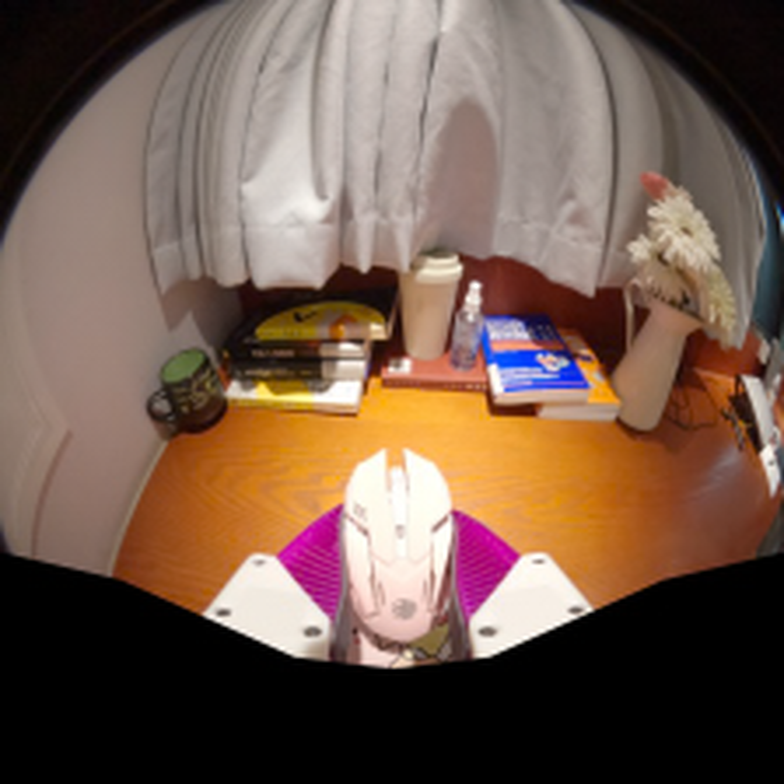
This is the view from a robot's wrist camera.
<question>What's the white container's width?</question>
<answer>about 6.8cm</answer>
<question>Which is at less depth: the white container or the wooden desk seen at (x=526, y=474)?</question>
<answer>the wooden desk</answer>
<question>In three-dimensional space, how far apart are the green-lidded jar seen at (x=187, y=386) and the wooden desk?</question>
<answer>about 45.1cm</answer>
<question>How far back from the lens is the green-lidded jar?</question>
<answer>about 34.2cm</answer>
